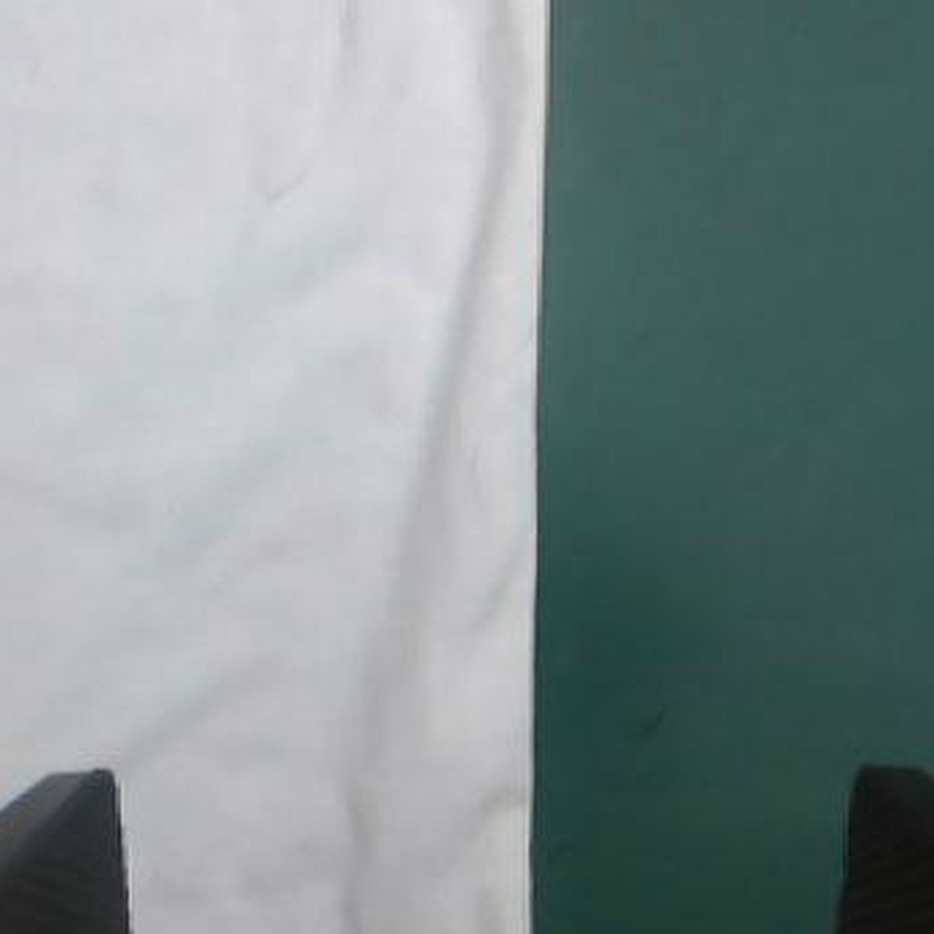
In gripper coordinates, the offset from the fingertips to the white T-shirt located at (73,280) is 3.1 inches to the left, 0.9 inches up and 6.4 inches forward.
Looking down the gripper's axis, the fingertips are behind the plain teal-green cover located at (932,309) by 6.4 inches.
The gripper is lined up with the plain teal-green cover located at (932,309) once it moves 3.7 inches to the right and 0.7 inches up.
